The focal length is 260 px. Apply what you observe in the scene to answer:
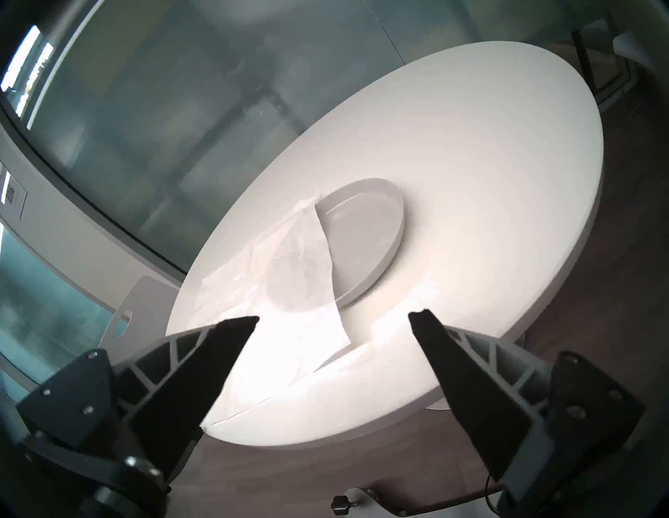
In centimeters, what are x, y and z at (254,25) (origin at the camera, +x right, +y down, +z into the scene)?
(-25.1, -74.7, 71.6)

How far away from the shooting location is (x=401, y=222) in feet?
0.737

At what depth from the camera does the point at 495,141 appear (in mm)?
235

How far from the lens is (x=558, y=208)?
15.3 cm

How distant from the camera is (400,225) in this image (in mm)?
223

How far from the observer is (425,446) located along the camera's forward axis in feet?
2.284

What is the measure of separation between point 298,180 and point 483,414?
0.541 metres

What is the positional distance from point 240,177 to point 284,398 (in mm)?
1003

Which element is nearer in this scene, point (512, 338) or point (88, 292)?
point (512, 338)

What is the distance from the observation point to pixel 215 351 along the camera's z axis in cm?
8.7

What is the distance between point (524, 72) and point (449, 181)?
220 millimetres

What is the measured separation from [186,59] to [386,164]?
891 mm

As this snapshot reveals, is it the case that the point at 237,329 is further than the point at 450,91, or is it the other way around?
the point at 450,91

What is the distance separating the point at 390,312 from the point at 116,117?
1.210 metres

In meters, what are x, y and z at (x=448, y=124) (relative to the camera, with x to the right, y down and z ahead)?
(0.151, -0.165, 0.309)

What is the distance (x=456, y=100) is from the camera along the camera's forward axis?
33.6 cm

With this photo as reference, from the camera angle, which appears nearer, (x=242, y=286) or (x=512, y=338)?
(x=512, y=338)

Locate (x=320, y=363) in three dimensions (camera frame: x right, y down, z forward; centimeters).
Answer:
(-0.9, 9.2, 20.6)

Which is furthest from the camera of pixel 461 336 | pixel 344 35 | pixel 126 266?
pixel 126 266

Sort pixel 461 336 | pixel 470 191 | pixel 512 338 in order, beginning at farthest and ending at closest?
pixel 470 191 → pixel 512 338 → pixel 461 336

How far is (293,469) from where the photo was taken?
2.933 feet

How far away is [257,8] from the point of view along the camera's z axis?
68.2cm

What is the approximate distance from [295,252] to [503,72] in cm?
39.2
